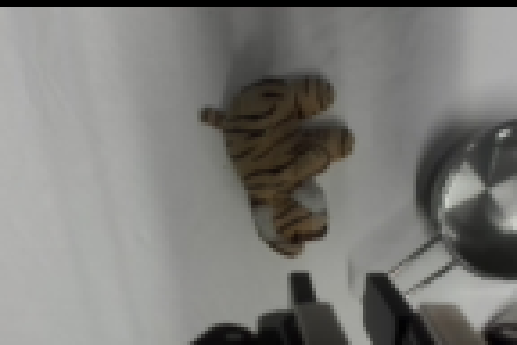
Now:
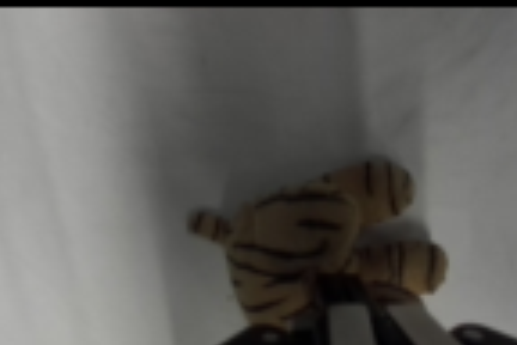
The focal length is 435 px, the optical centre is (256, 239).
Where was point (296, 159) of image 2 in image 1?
[265, 76]
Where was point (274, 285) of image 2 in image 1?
[250, 138]
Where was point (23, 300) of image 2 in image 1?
[97, 163]
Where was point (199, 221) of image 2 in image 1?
[206, 114]
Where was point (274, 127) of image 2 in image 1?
[252, 56]
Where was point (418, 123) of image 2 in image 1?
[337, 55]
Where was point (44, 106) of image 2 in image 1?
[116, 39]
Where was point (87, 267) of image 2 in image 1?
[138, 143]
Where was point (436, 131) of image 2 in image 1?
[348, 60]
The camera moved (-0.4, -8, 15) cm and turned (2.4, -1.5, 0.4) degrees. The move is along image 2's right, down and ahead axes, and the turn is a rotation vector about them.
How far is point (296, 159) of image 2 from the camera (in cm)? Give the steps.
In image 1: (265, 76)
Lens distortion: small
Without the rotation = (265, 76) rotated by (-2.4, 1.5, -0.4) degrees = (275, 96)
Shift in y = 96 - 159 = -63 px
Pixels from centre = 96 - 239 = -143 px
Depth = (focal length * move down - pixels from centre * move ahead) / shift = (435 * (-8) - (-143) * 15) / (-63) = (-3480 - (-2145)) / (-63) = -1335 / (-63) = 21.2 cm
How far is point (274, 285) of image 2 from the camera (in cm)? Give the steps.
In image 1: (250, 138)
Lens distortion: small
Without the rotation = (250, 138) rotated by (-2.4, 1.5, -0.4) degrees = (261, 157)
Shift in y = 157 - 285 = -128 px
Pixels from centre = 157 - 239 = -82 px
Depth = (focal length * move down - pixels from centre * move ahead) / shift = (435 * (-8) - (-82) * 15) / (-128) = (-3480 - (-1230)) / (-128) = -2250 / (-128) = 17.6 cm
